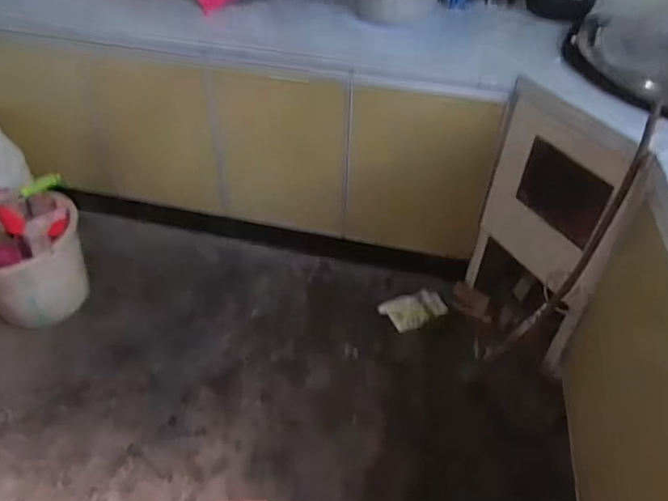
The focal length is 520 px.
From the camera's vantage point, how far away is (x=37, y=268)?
1.398 meters

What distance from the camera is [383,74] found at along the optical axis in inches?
50.02

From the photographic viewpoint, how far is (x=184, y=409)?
56.08 inches

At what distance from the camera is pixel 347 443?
4.597 feet

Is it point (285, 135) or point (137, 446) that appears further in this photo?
point (285, 135)

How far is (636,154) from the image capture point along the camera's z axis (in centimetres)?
96.0

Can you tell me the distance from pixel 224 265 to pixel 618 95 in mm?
1298

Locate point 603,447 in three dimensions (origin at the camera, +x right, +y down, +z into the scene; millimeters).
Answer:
(544, 389, 1082)

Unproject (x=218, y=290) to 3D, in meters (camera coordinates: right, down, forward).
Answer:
(-0.380, 0.125, 1.757)

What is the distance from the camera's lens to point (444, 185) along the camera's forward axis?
1.491 metres

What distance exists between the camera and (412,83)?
4.189 feet

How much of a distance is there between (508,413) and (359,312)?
54.0cm

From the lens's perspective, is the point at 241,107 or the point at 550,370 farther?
the point at 241,107

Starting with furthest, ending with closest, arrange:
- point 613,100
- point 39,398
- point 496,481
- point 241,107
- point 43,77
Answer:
point 241,107 → point 43,77 → point 39,398 → point 496,481 → point 613,100

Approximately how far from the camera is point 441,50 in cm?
126.7

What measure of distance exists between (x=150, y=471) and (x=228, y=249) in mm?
743

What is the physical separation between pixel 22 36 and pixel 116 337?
0.918 meters

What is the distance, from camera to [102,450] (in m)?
1.356

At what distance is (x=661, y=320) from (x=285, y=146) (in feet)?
4.691

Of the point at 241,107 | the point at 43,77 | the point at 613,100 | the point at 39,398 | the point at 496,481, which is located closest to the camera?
the point at 613,100

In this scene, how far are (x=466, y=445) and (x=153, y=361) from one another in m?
0.899

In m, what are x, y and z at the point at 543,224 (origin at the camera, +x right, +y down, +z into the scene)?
(0.542, -0.071, 1.328)

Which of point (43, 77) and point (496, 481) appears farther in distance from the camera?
point (43, 77)
